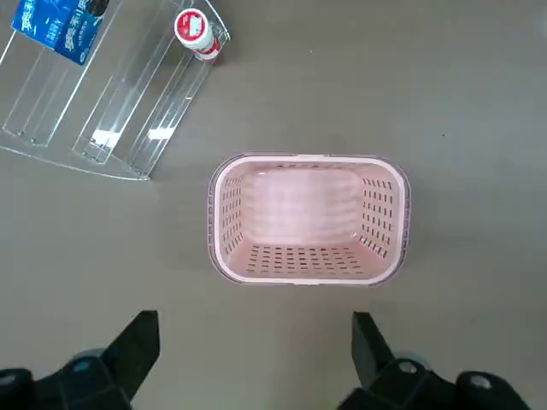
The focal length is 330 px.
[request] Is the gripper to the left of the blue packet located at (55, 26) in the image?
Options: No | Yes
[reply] No
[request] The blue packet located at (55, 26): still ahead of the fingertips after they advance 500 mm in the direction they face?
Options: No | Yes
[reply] No
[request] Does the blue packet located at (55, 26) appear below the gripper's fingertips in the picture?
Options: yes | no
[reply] no
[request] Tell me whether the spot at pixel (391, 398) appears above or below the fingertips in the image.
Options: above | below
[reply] below
